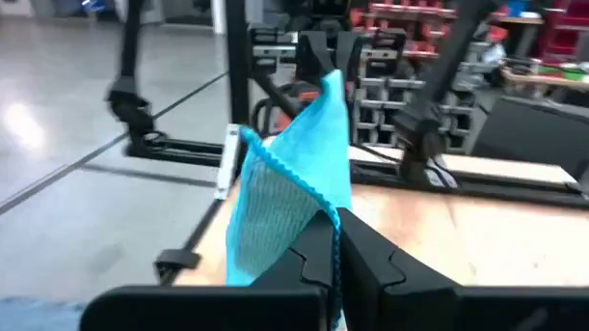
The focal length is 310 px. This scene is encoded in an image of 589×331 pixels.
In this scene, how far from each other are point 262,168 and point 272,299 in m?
0.074

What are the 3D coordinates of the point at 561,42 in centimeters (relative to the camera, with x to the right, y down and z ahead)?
(317.3, -145.6, 363.3)

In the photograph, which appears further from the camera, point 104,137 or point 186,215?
point 104,137

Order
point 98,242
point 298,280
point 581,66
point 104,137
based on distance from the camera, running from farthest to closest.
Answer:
point 104,137
point 581,66
point 98,242
point 298,280

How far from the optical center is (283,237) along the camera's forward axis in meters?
0.110

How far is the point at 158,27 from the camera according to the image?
5.755 metres

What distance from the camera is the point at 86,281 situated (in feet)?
4.578

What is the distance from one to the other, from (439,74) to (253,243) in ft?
1.801

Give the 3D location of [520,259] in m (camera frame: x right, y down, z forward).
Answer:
(0.357, 0.148, 0.482)

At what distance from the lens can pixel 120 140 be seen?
8.522 ft

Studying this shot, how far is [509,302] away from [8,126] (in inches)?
143.57

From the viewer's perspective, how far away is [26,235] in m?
1.625

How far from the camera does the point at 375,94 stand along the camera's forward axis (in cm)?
220.1

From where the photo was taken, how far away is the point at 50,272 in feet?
4.700

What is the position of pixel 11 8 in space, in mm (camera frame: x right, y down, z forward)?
(-4501, -2495, 5040)

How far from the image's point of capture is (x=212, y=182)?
2107 millimetres

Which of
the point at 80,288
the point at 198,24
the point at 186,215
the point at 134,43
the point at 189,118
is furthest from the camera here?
the point at 198,24

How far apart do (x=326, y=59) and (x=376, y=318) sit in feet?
0.996

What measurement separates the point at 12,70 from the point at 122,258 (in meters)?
3.962

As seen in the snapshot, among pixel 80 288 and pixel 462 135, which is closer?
pixel 80 288

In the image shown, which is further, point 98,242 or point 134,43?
point 98,242

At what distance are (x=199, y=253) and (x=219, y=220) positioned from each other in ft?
0.253

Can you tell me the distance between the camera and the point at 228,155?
0.612m
